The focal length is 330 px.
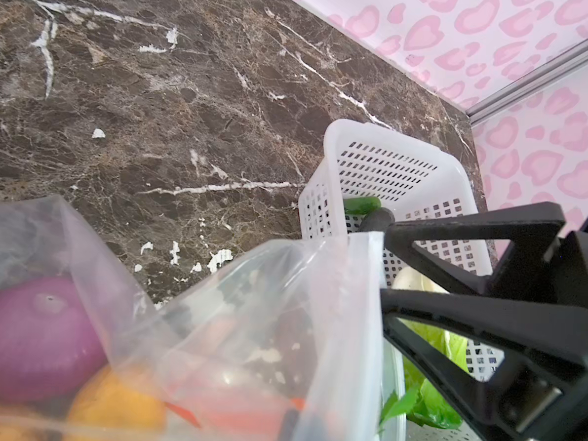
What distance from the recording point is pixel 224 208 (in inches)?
13.84

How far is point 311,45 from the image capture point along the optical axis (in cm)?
51.7

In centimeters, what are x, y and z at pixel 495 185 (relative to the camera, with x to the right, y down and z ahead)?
(48.4, -7.7, 79.3)

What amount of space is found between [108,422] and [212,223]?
185 millimetres

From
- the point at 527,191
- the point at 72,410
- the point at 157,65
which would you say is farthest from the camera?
the point at 527,191

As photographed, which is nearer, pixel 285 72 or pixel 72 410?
pixel 72 410

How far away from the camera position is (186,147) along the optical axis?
34.6cm

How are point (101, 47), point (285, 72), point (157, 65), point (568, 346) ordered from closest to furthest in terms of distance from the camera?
point (568, 346)
point (101, 47)
point (157, 65)
point (285, 72)

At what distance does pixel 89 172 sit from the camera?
28.8 cm

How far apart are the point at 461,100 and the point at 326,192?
63.9cm

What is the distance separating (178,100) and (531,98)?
78.0 cm

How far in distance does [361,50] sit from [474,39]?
0.783ft

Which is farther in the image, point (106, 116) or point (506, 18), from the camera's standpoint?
point (506, 18)

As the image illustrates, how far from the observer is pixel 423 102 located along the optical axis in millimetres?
683

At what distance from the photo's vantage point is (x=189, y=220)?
1.071ft

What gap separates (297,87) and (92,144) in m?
0.275

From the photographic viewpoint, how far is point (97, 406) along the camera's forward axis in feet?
0.622

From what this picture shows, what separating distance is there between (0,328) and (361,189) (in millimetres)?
376

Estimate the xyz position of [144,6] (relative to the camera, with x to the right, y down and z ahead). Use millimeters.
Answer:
(-157, -210, 366)

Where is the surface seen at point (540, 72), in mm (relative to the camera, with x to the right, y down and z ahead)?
(528, -294, 716)

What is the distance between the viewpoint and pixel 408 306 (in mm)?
133

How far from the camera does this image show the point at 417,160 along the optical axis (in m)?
0.422

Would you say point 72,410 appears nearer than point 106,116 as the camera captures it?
Yes
